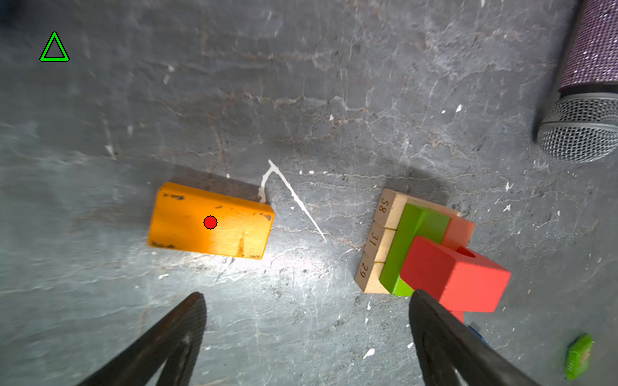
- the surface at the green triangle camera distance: 3.5 in
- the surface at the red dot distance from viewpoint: 4.4 in
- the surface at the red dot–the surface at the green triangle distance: 3.6 in
